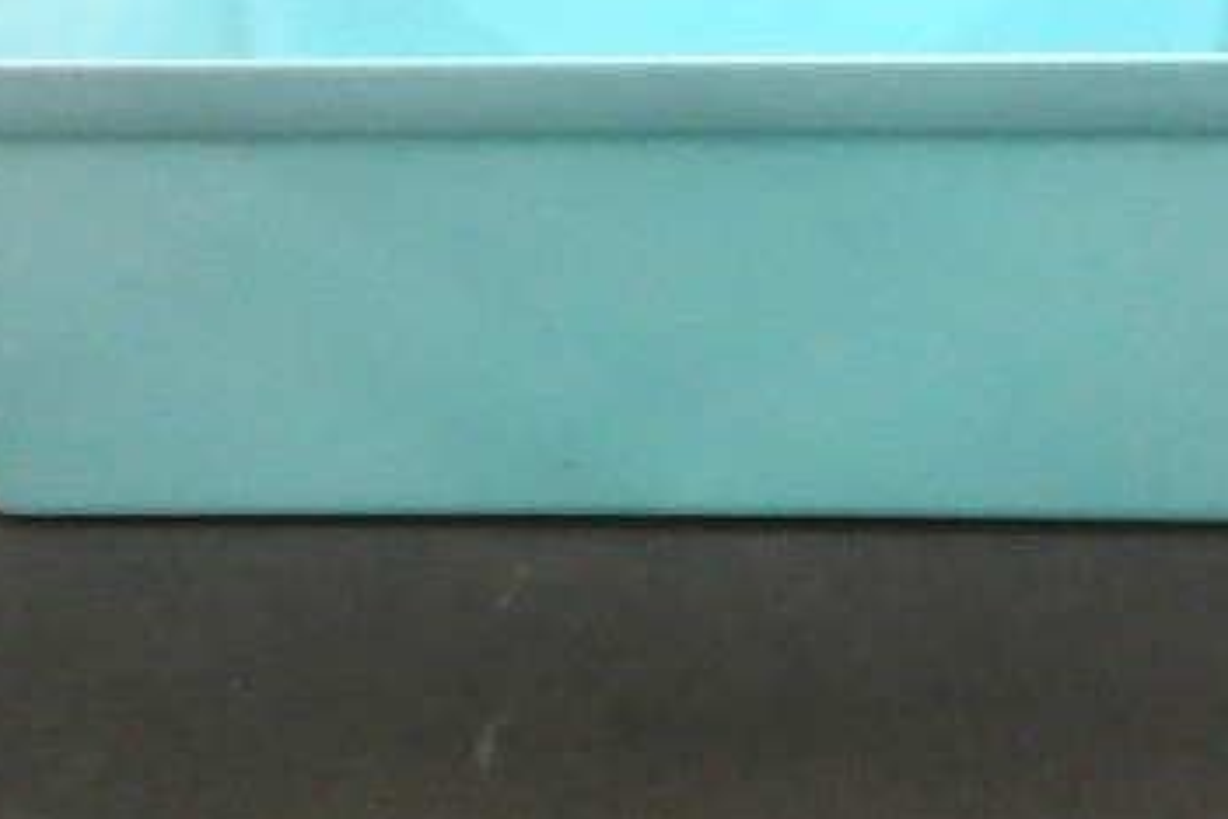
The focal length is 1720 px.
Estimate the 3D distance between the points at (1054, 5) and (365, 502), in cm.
28.4
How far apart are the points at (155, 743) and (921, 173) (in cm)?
16.8
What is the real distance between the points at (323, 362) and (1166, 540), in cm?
17.2
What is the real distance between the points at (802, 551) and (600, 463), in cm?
4.5
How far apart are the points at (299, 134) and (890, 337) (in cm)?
11.7
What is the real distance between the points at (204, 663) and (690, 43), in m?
0.28
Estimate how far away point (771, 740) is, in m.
0.29
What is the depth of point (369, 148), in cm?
31.6
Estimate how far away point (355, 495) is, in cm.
35.0
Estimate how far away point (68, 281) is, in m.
0.33
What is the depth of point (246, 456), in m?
0.35
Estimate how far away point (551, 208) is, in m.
0.32
